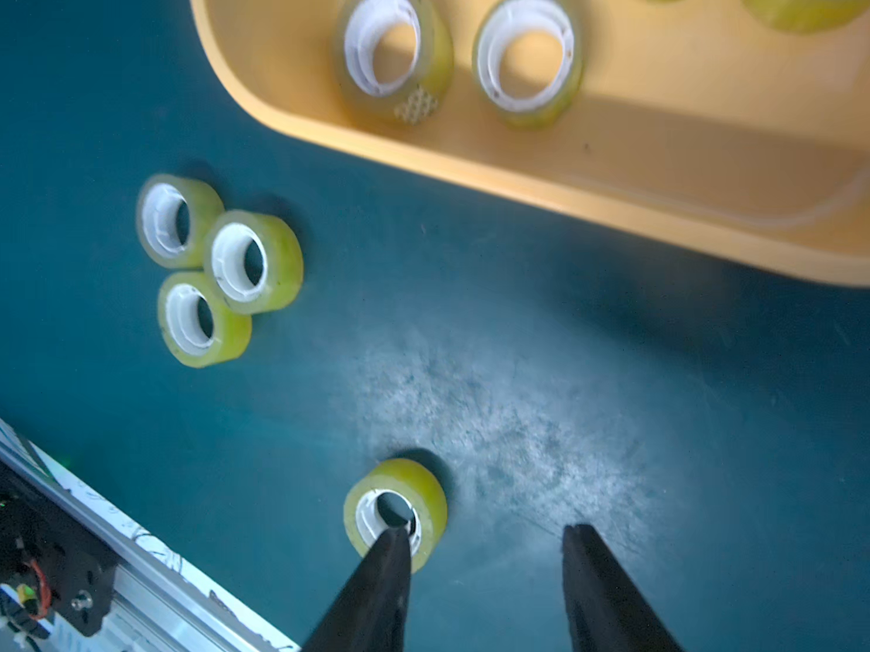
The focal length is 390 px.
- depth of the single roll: 7 inches.
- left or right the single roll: Left.
